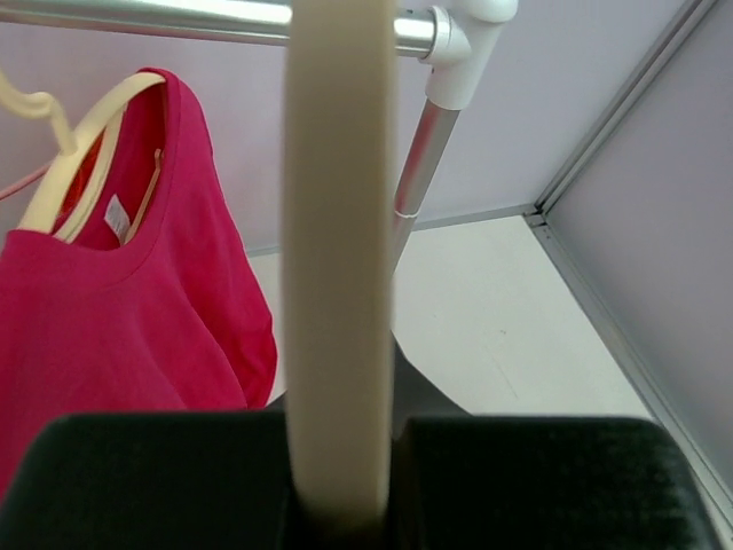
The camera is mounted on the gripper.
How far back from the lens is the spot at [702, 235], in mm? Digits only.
691
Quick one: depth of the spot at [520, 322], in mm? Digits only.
769
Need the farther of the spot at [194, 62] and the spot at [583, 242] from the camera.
spot at [583, 242]
